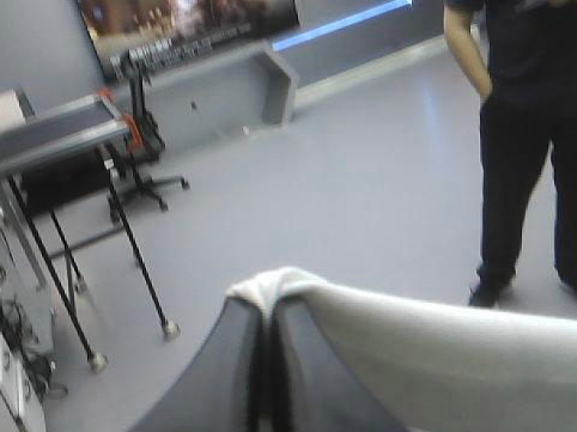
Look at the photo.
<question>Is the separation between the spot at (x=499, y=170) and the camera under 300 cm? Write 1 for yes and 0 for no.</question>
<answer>1</answer>
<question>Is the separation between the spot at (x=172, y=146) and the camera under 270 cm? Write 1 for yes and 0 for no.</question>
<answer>0</answer>
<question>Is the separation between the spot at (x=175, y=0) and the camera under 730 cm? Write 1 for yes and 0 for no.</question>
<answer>1</answer>
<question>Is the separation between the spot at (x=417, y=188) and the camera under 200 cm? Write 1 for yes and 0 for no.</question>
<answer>0</answer>
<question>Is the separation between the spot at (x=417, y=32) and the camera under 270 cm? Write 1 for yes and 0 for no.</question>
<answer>0</answer>
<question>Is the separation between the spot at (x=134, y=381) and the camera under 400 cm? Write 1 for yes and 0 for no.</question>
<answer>1</answer>
